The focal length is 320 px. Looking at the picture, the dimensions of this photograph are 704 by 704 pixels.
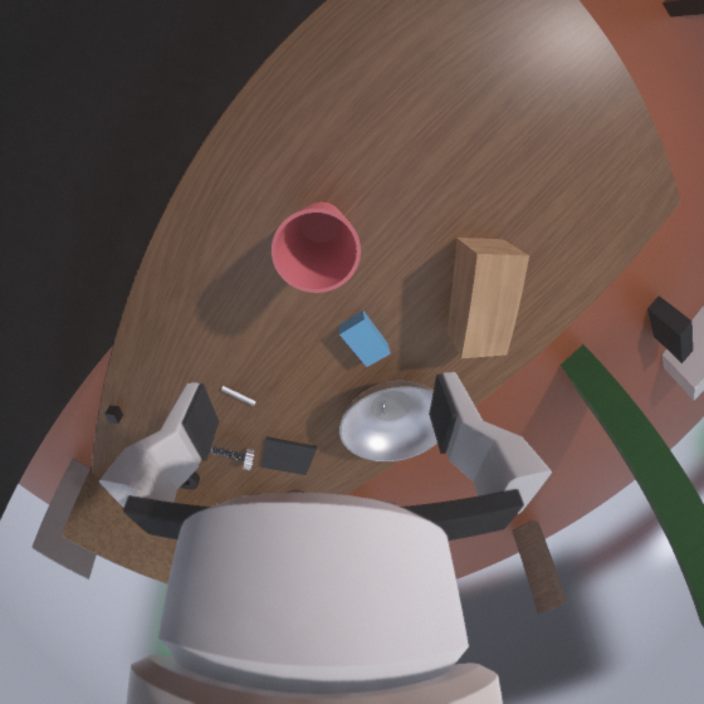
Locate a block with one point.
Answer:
[363, 338]

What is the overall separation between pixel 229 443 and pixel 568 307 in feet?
1.924

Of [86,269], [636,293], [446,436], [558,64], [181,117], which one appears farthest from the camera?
[636,293]

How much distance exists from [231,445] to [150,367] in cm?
19.7

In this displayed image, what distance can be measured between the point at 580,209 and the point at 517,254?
148mm

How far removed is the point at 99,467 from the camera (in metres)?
0.567

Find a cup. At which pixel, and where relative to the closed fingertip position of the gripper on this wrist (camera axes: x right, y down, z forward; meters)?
[316,249], offset (-0.024, -0.120, 0.194)

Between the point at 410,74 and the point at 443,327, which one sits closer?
the point at 410,74

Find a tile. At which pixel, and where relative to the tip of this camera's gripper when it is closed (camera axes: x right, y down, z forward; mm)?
(287, 455), offset (-100, 162, 408)

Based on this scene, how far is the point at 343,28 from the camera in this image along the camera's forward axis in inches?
7.42

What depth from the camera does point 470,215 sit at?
31.0cm

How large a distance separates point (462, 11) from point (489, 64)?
68 millimetres

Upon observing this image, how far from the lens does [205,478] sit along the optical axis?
1.882 ft

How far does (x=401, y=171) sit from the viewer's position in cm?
28.2

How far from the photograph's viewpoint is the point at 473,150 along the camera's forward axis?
0.267 m

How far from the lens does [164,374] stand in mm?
413

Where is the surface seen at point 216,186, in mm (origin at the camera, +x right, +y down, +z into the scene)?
(-140, -172, 277)

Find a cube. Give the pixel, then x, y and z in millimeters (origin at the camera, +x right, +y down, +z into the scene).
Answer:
[113,414], at (-412, 108, 432)

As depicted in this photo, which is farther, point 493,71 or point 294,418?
point 294,418

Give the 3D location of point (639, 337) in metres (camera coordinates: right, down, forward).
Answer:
(1.701, -0.086, 1.326)

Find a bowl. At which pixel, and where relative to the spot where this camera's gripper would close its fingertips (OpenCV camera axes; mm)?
[392,428], offset (76, 103, 378)

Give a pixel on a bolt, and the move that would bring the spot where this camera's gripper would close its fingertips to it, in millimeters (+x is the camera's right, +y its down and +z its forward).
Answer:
[234,455], offset (-187, 158, 381)

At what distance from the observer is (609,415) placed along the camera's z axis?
104.1 cm
